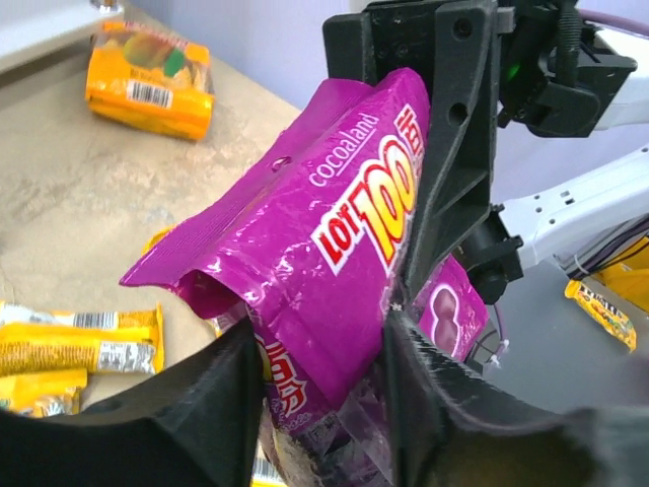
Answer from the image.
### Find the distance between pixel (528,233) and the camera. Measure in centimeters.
42.5 centimeters.

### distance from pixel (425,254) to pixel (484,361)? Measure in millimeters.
395 millimeters.

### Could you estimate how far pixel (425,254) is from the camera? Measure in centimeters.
18.4 centimeters.

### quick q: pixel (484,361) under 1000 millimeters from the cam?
Yes.

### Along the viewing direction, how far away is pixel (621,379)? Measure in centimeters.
61.7 centimeters.

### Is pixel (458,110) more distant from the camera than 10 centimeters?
Yes.

